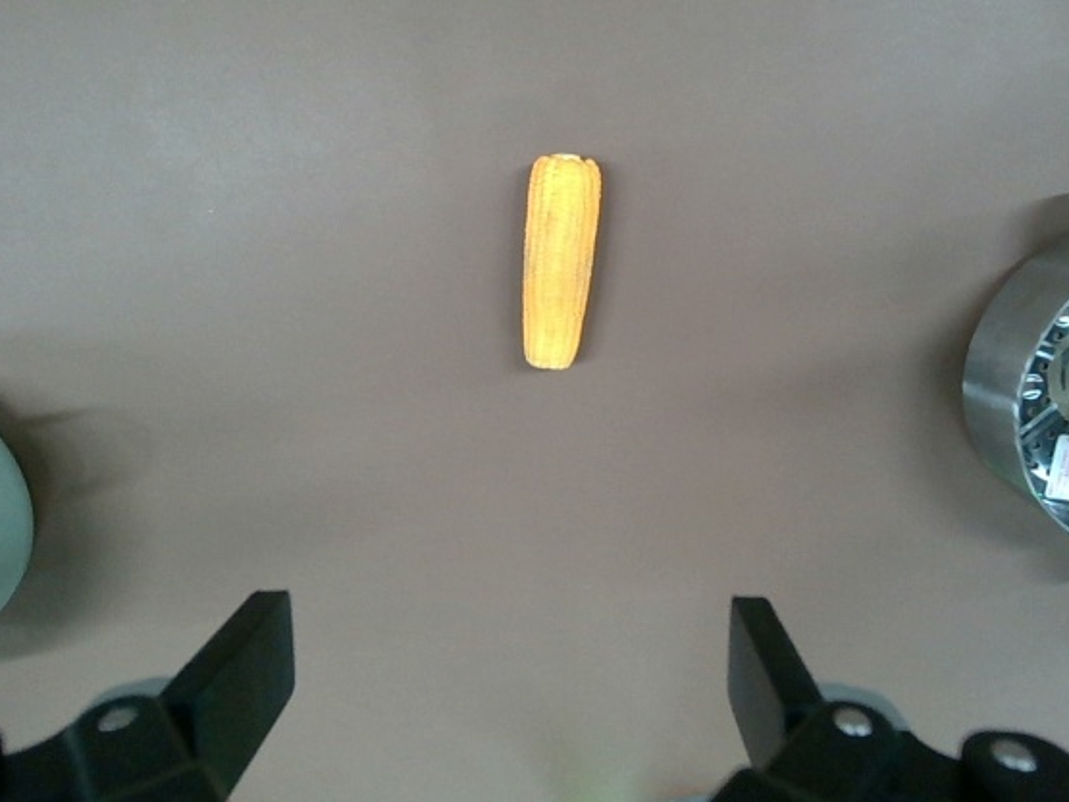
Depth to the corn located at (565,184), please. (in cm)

About 51.5 cm

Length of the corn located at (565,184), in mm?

About 155 mm

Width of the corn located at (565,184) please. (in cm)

About 4.8 cm

